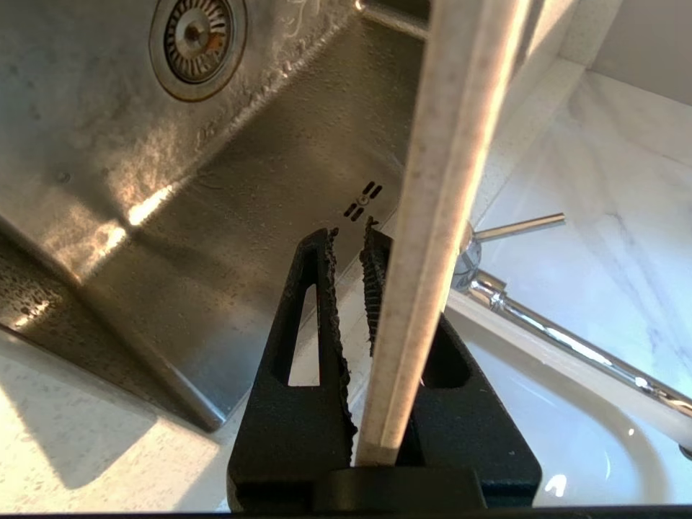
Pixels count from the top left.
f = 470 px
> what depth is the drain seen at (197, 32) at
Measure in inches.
15.9
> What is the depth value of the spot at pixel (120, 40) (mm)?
343
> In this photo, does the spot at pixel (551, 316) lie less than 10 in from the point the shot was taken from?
no
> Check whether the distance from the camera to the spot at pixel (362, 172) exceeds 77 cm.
no
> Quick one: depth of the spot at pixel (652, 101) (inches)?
25.9
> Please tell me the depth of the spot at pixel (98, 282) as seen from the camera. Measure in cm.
41.2
